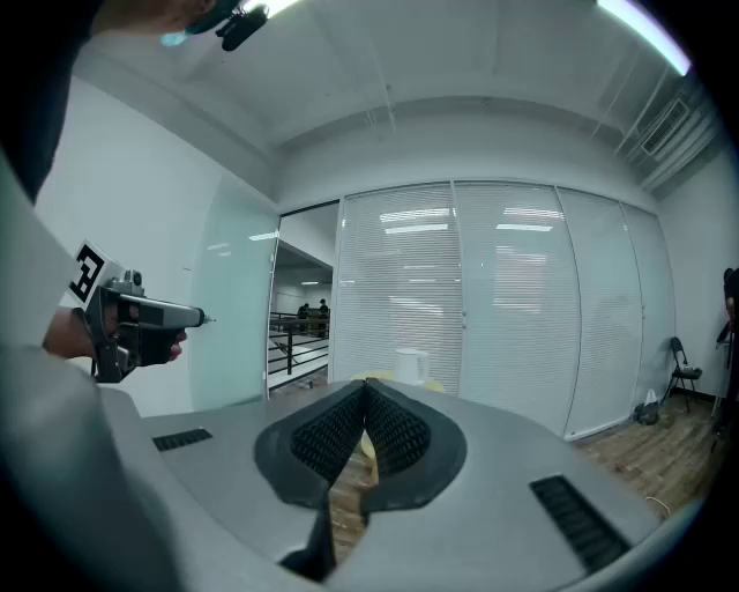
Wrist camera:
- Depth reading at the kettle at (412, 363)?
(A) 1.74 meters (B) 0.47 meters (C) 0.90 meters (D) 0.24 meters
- (C) 0.90 meters
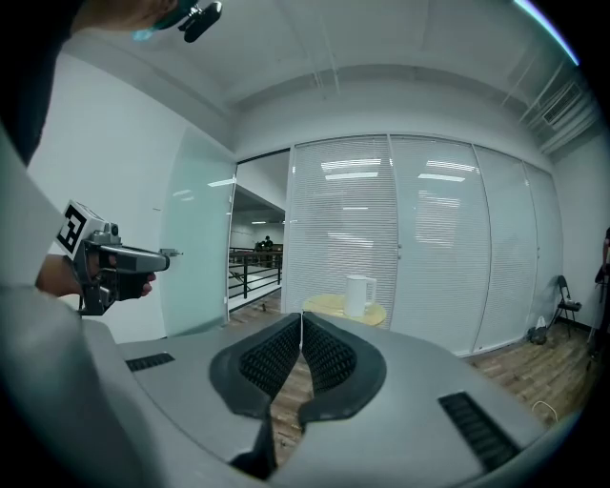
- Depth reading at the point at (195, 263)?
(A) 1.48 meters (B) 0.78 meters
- (A) 1.48 meters
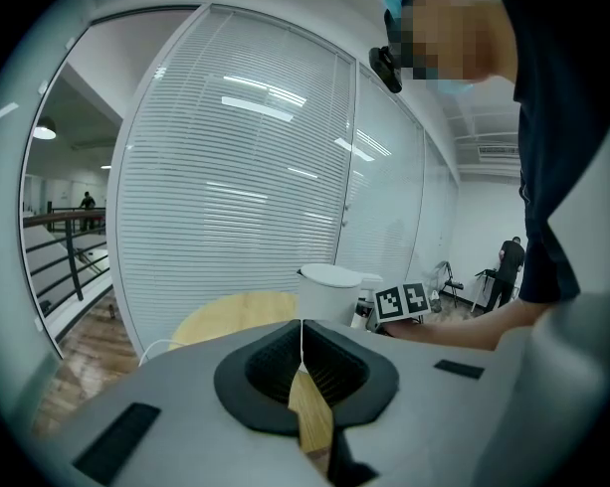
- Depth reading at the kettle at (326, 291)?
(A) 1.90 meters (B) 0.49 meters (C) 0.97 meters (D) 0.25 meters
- (D) 0.25 meters
